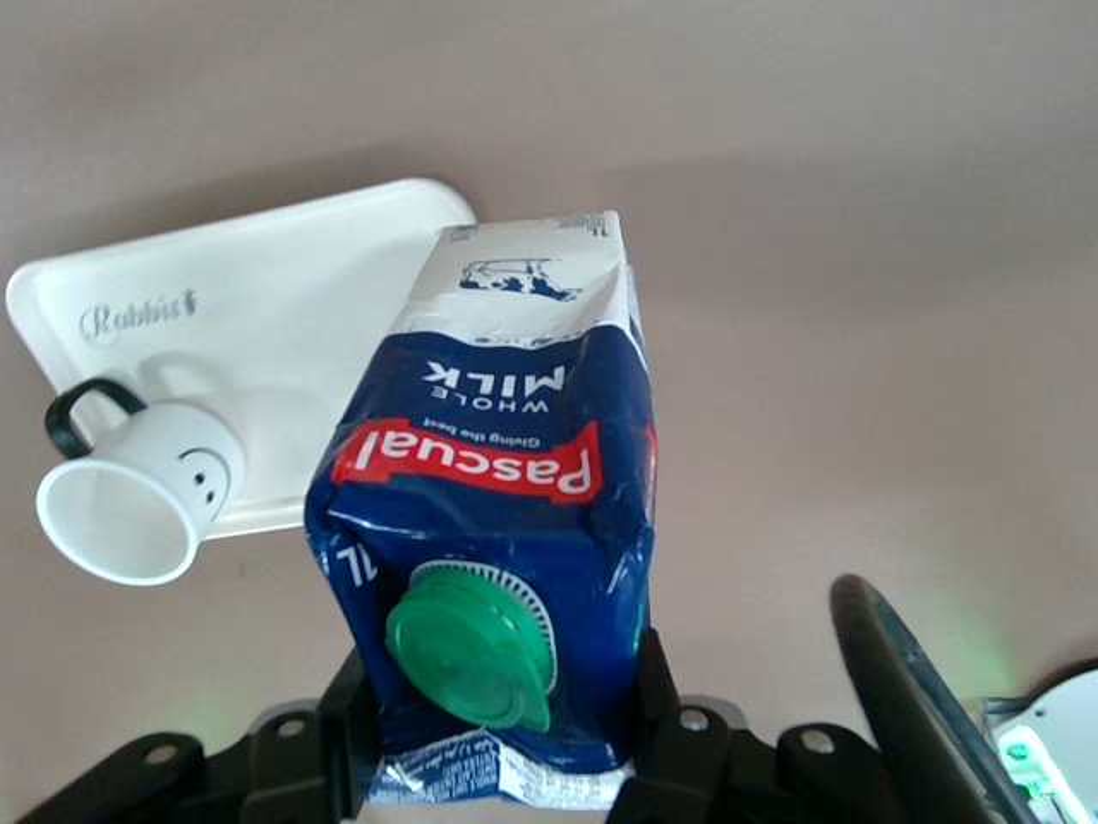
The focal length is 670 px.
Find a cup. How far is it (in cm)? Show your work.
Position in the image: (131, 505)
Edges: (104, 577), (158, 403)
Span in pixels = √((158 - 104)² + (577 - 403)²) = 182 px
Physical span ≈ 11.7 cm
Distance from the camera = focal length · physical span / span in pixels = 670 · 11.7 / 182 = 43.1 cm
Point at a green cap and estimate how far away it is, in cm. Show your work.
Position in the image: (464, 639)
Edges: (403, 598), (547, 703)
Span in pixels = √((547 - 403)² + (703 - 598)²) = 178 px
Physical span ≈ 3.2 cm
Distance from the camera = focal length · physical span / span in pixels = 670 · 3.2 / 178 = 12.0 cm
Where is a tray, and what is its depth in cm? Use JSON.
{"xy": [258, 316], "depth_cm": 42.2}
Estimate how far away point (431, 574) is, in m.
0.12
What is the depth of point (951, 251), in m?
0.39
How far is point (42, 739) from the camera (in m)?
0.66
